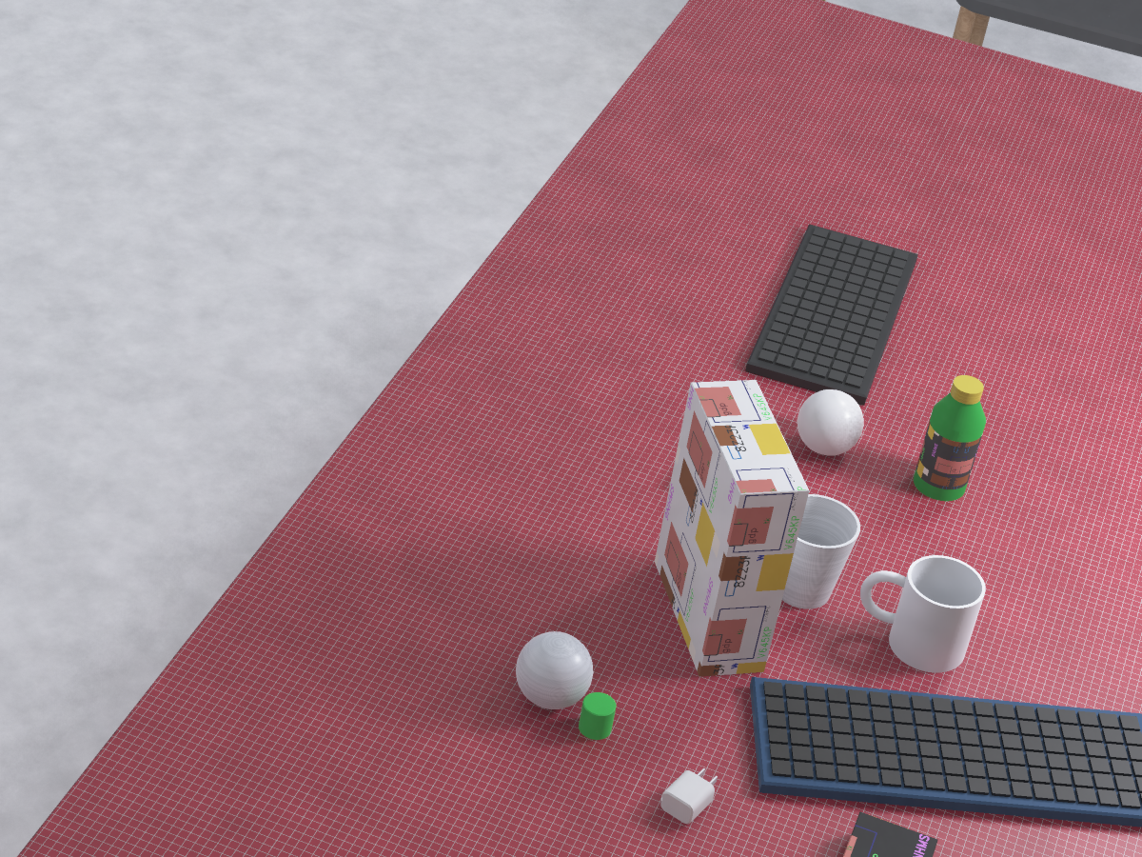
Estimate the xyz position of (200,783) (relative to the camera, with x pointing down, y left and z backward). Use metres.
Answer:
(0.289, 0.302, -1.879)

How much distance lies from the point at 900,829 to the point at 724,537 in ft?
0.933

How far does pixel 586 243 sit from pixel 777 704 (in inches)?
29.35

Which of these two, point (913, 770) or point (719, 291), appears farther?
point (719, 291)

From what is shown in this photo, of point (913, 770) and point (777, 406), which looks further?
point (777, 406)

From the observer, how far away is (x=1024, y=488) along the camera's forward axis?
7.663ft

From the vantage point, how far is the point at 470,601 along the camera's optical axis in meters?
2.095

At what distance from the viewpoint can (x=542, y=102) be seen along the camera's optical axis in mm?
4177

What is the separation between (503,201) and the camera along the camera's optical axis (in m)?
3.896

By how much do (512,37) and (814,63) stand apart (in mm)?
1447

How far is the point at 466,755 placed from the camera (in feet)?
6.373

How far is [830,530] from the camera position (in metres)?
2.155

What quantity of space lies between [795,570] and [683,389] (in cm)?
33.7

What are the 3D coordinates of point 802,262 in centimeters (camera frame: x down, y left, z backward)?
(-18.6, -26.0, -258.4)

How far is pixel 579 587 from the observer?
212.8 cm

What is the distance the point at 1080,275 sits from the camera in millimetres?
2671

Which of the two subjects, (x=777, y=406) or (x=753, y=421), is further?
(x=777, y=406)
